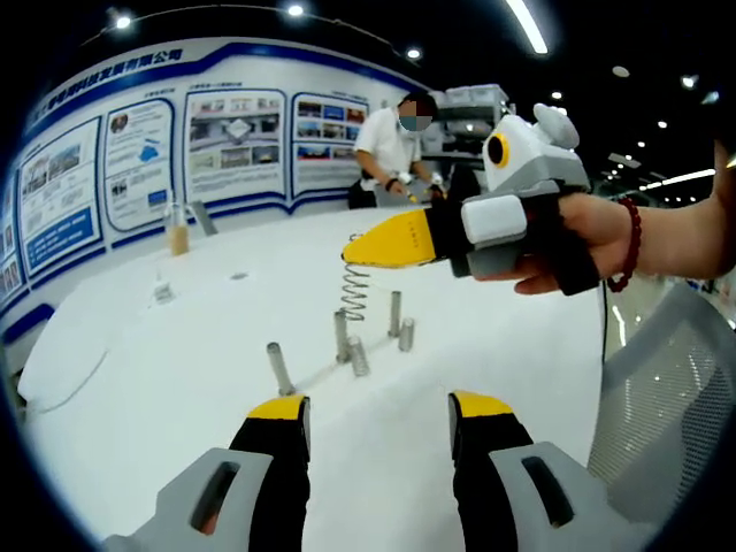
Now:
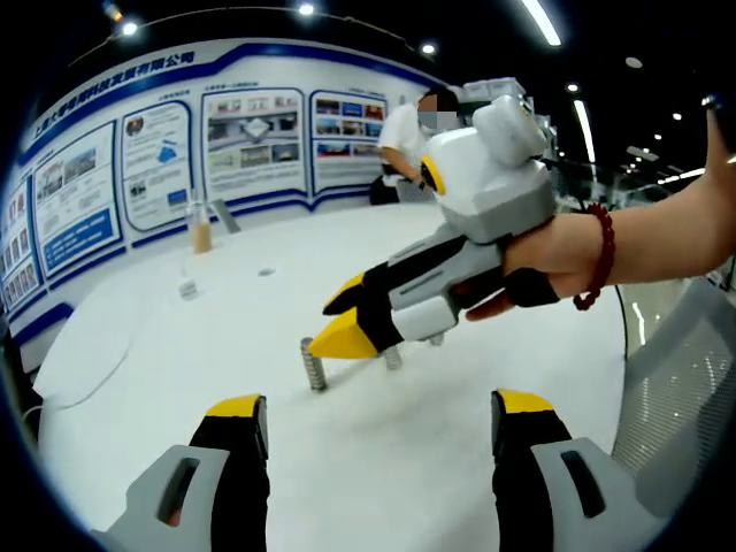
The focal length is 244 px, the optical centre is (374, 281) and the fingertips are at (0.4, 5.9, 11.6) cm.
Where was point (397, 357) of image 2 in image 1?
[365, 363]
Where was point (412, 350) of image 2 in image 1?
[380, 356]
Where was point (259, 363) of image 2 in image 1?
[230, 369]
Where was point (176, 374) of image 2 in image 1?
[152, 379]
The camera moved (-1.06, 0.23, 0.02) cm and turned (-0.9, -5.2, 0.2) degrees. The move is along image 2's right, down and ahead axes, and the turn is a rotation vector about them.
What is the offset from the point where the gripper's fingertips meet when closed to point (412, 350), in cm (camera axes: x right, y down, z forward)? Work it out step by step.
In image 1: (380, 356)
Lens distortion: small
With the camera's turn undone = (380, 356) rotated by (0.9, 5.2, -0.2) degrees = (402, 352)
Parallax in x = 402 - 412 = -10 px
Pixels from centre = 402 - 374 = 28 px
Depth = (focal length * move right - pixels from centre * move ahead) / parallax = (244 * (-1.06) - 28 * 0.02) / (-10) = (-258.64 - 0.56) / (-10) = -259.2 / (-10) = 25.9 cm
Right of the camera ≈ 4.2 cm
Down from the camera ≈ 7.5 cm
From the fingertips = (right, down, depth) - fingertips = (4.2, 7.5, 25.9) - (0.4, 5.9, 11.6) = (3.8, 1.6, 14.3) cm
Between the fingers? no
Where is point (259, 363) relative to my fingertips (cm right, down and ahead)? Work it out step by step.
In image 1: (230, 369)
Lens distortion: too large to triangulate
Estimated depth ≈ 23.8 cm
Right of the camera ≈ -12.7 cm
Down from the camera ≈ 9.1 cm
From the fingertips = (right, down, depth) - fingertips = (-12.7, 9.1, 23.8) - (0.4, 5.9, 11.6) = (-13.1, 3.2, 12.2) cm
Between the fingers? no
